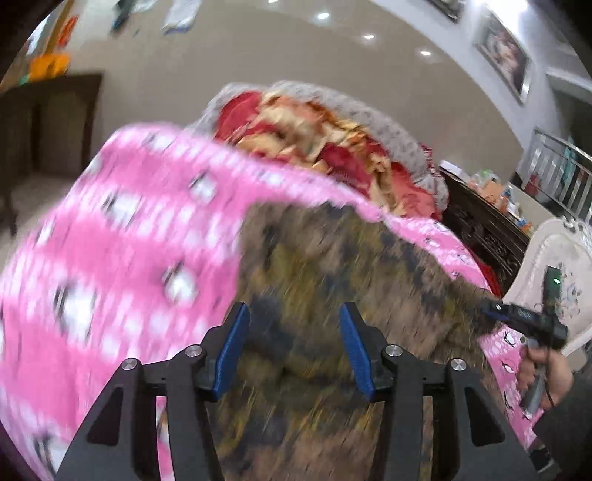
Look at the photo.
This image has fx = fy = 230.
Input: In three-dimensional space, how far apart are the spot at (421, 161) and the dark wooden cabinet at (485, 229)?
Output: That's roughly 21.7 in.
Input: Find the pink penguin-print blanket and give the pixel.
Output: (122, 237)
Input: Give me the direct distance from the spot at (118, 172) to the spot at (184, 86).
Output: Looks like 42.1 in.
